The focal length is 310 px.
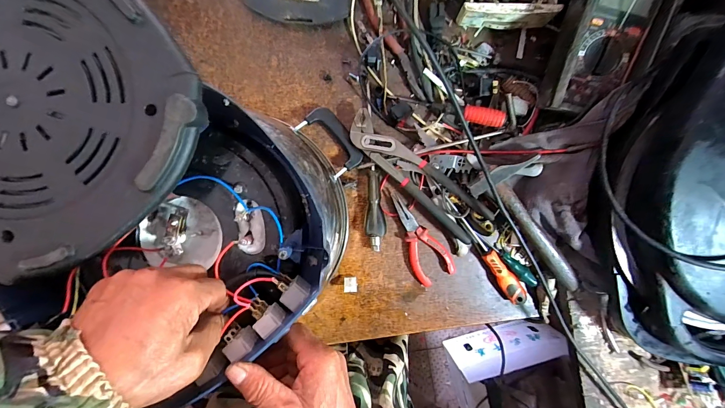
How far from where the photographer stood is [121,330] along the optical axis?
20.8 centimetres

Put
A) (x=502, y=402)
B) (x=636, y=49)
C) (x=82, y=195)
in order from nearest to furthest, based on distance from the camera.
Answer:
1. (x=82, y=195)
2. (x=636, y=49)
3. (x=502, y=402)

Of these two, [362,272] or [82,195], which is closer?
[82,195]

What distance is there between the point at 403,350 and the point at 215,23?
0.584 metres

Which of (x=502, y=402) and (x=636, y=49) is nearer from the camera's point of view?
(x=636, y=49)

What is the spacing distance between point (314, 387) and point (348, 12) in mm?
479

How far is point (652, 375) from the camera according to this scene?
18.75 inches

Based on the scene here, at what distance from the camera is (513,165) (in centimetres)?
41.2

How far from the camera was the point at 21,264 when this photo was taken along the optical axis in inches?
9.60

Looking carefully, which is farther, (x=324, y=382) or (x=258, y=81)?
(x=258, y=81)

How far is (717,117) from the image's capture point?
31.0cm

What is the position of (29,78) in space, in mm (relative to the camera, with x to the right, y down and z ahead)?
(-261, -99, 245)

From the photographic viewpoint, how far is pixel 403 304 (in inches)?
19.19

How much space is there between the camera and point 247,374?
255 millimetres

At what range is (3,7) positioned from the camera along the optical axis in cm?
24.5

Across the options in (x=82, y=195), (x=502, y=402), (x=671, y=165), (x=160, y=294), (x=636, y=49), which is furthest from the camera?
(x=502, y=402)

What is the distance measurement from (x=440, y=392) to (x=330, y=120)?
4.634ft

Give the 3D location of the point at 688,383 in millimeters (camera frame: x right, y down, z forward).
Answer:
(478, 262, 458)

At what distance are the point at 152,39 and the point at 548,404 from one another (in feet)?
4.486

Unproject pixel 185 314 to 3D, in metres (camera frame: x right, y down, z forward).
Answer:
(-0.129, 0.081, 0.228)

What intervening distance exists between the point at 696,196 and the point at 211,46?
2.053 ft

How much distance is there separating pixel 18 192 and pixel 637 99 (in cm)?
64.0

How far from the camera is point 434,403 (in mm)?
1397
